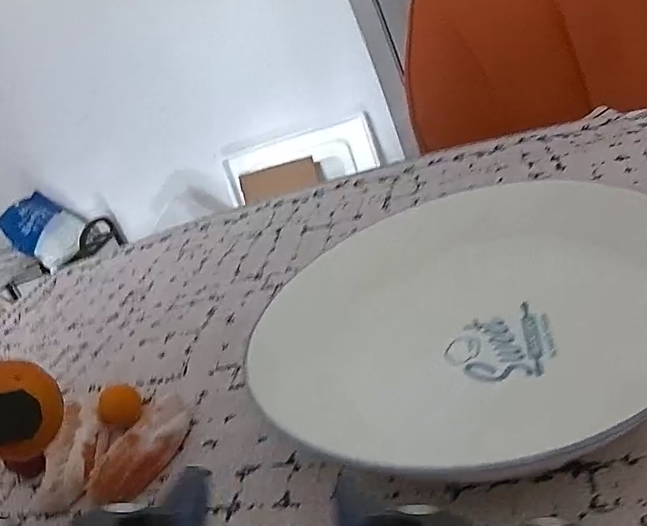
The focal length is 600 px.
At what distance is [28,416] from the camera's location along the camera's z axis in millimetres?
195

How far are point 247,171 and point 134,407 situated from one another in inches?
63.23

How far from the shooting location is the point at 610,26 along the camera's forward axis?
0.695 m

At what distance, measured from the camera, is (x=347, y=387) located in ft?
0.863

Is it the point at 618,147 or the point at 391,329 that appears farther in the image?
the point at 618,147

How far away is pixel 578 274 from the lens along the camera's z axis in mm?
277

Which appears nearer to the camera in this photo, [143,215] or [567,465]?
[567,465]

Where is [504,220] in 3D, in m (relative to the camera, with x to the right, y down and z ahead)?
(0.097, -0.024, 0.315)

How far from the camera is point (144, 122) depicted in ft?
6.175

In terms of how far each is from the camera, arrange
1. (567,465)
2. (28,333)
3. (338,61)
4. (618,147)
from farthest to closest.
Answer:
(338,61)
(28,333)
(618,147)
(567,465)

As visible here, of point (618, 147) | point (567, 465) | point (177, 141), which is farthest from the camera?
point (177, 141)

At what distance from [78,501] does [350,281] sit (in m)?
0.179

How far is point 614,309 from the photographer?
247 mm

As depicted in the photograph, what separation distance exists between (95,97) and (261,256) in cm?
166.8

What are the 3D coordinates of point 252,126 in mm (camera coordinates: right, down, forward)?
(-211, -425, 1837)

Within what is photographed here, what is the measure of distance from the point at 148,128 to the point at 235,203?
38.5cm

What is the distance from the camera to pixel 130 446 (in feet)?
0.858

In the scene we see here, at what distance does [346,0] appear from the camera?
161.5 cm

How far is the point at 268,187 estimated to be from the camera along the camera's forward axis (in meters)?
1.866

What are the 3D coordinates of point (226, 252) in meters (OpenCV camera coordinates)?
(-0.079, -0.009, 0.490)

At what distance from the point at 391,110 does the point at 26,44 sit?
1228 millimetres

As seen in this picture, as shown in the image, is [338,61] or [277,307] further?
[338,61]

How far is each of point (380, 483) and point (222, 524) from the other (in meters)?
0.065
